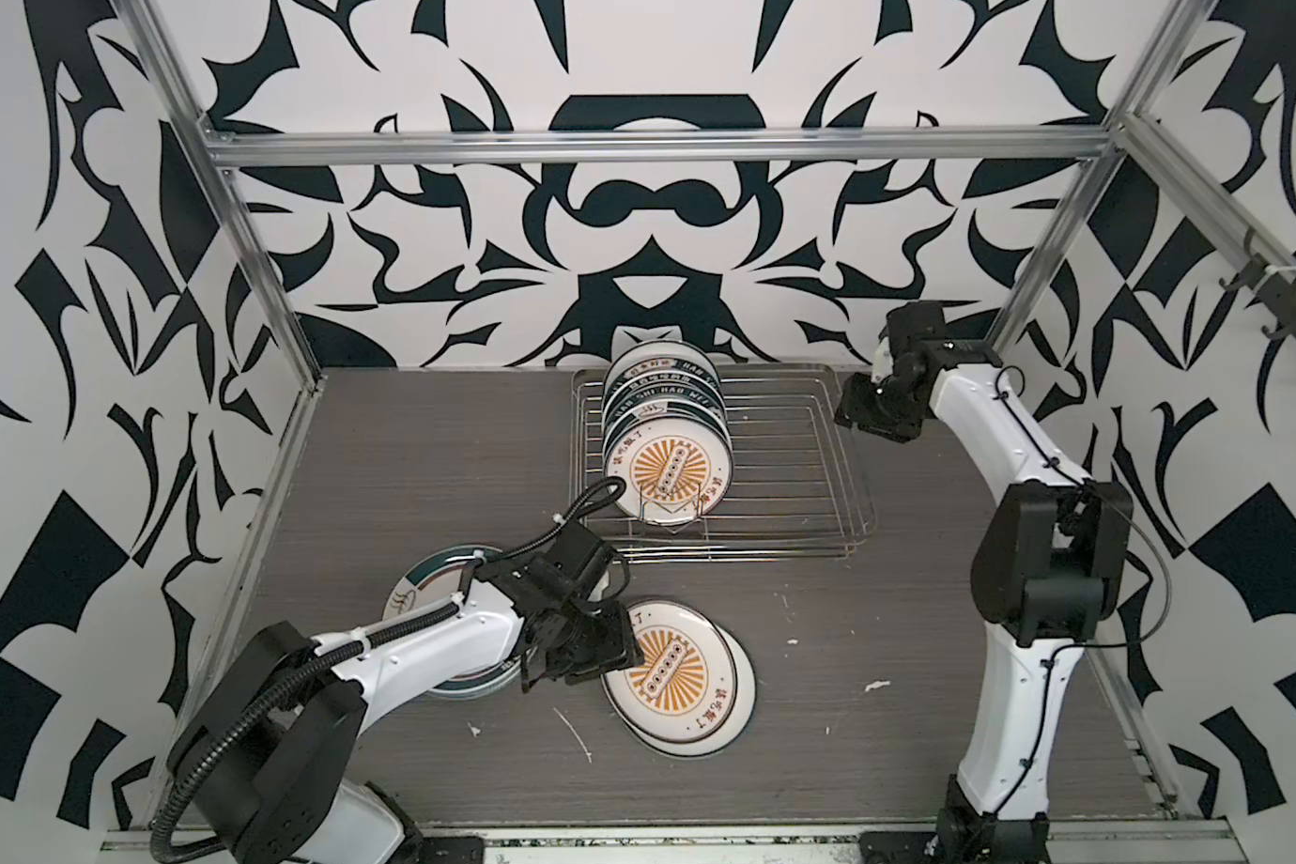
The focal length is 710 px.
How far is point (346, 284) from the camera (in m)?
1.140
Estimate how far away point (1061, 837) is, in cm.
79.3
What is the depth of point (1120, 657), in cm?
95.2
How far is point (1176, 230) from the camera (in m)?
0.859
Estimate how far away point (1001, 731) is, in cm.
62.8
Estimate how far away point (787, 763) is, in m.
0.826
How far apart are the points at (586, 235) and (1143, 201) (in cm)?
72.4
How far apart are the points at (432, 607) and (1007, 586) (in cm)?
46.3
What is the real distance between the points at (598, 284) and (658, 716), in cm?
65.7
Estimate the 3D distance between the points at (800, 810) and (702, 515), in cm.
38.7
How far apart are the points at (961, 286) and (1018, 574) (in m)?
0.720
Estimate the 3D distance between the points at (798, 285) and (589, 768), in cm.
78.8
